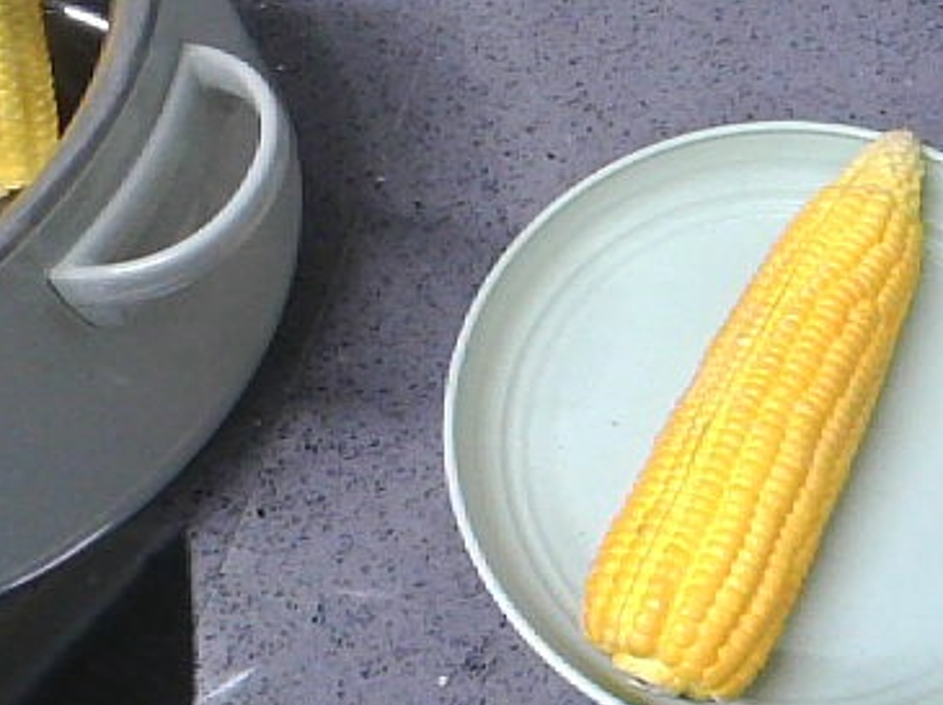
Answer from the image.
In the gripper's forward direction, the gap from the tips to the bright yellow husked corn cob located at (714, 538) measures 18.0 cm.
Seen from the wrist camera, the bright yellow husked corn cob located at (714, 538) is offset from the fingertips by 3.3 cm right.
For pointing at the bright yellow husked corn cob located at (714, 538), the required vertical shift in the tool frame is down.
